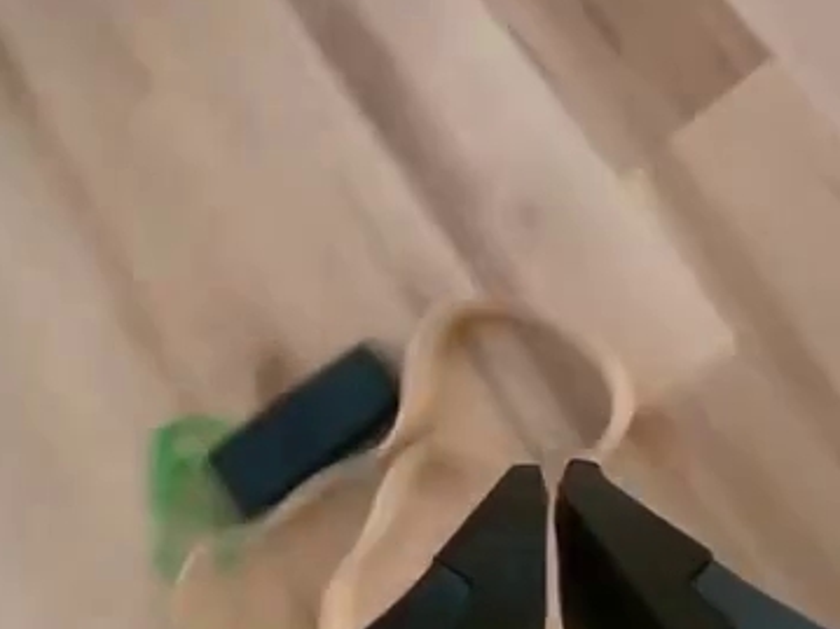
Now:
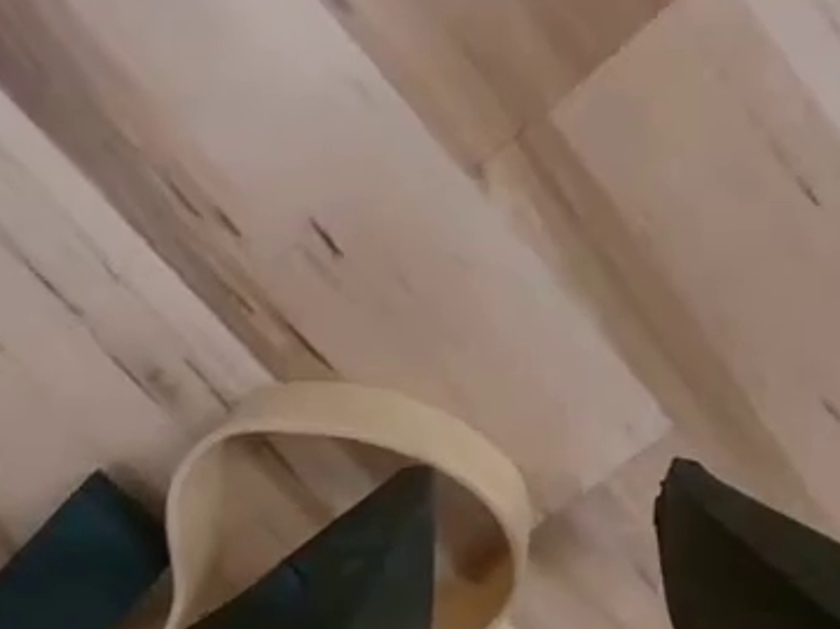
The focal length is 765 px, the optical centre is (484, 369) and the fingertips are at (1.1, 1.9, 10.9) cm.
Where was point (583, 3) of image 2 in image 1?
[691, 78]
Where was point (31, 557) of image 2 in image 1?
[300, 400]
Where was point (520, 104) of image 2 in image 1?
[648, 136]
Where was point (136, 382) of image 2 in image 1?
[401, 292]
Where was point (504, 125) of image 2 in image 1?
[639, 147]
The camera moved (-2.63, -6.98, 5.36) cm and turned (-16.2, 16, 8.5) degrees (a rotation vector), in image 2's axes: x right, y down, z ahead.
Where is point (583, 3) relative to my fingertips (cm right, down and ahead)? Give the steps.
In image 1: (691, 78)
Lens distortion: small
Without the rotation = (691, 78) rotated by (16.2, -16, -8.5) degrees = (419, -210)
Disparity in y = -210 - 3 = -213 px
Pixels from centre = -210 - 369 = -579 px
Depth = (focal length × move down - pixels from centre × move ahead) / disparity = (765 × (-6.98) - (-579) × 5.36) / (-213) = (-5339.7 - (-3103.44)) / (-213) = -2236.26 / (-213) = 10.5 cm
Right of the camera = (x - centre x) × depth / focal length = (583 - 484) × 10.5 / 765 = 1.4 cm
Down from the camera = (y - centre y) × depth / focal length = (3 - 369) × 10.5 / 765 = -5.0 cm
Offset = (right, down, depth) - fingertips = (1.4, -5.0, 10.5) - (1.1, 1.9, 10.9) = (0.3, -6.9, -0.4) cm
Is that point where the fingertips would close? no
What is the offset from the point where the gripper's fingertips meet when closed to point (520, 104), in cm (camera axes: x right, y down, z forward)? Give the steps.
In image 1: (648, 136)
Lens distortion: small
Without the rotation = (648, 136) rotated by (16.2, -16, -8.5) degrees = (381, -134)
Disparity in y = -134 - 104 = -238 px
Pixels from centre = -134 - 369 = -503 px
Depth = (focal length × move down - pixels from centre × move ahead) / disparity = (765 × (-6.98) - (-503) × 5.36) / (-238) = (-5339.7 - (-2696.08)) / (-238) = -2643.62 / (-238) = 11.1 cm
Right of the camera = (x - centre x) × depth / focal length = (520 - 484) × 11.1 / 765 = 0.5 cm
Down from the camera = (y - centre y) × depth / focal length = (104 - 369) × 11.1 / 765 = -3.8 cm
Offset = (right, down, depth) - fingertips = (0.5, -3.8, 11.1) - (1.1, 1.9, 10.9) = (-0.6, -5.7, 0.2) cm
Is that point where the fingertips would close? no
